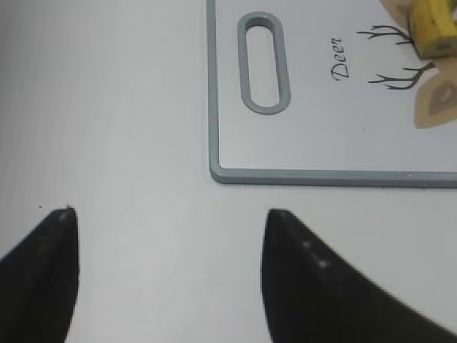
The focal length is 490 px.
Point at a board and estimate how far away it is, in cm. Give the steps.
Position in the image: (338, 130)
Opposite edges: (208, 76), (434, 76)
Apparent span = 434 − 208 = 226 px
Actual span ≈ 18.5 cm
Distance from the camera = focal length × actual span ÷ apparent span = 490 × 18.5 ÷ 226 = 40.1 cm
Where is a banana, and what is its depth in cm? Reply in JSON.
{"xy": [435, 35], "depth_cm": 39.6}
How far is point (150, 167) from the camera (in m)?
0.389
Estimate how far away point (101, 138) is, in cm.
40.7
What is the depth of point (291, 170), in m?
0.373
